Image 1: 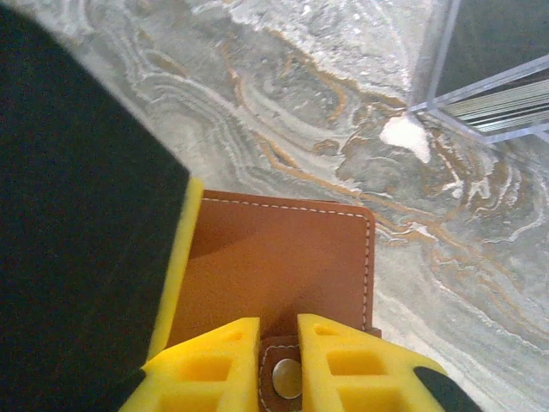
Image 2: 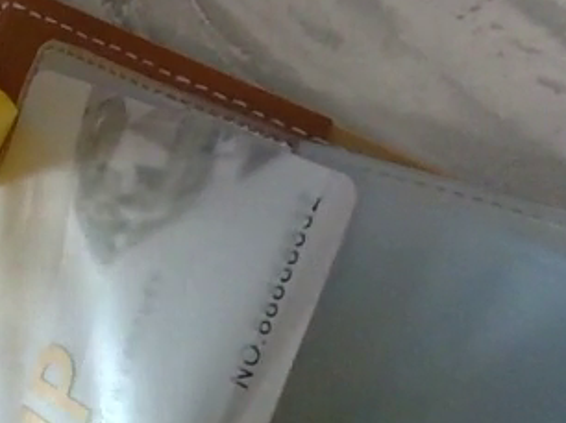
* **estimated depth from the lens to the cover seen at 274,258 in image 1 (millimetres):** 98
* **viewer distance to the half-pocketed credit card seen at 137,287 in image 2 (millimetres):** 94
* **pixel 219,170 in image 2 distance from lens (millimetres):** 92
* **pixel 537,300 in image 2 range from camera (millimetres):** 89
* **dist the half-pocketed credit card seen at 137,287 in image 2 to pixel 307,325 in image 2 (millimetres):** 23
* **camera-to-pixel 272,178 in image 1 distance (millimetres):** 118
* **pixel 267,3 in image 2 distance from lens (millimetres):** 102
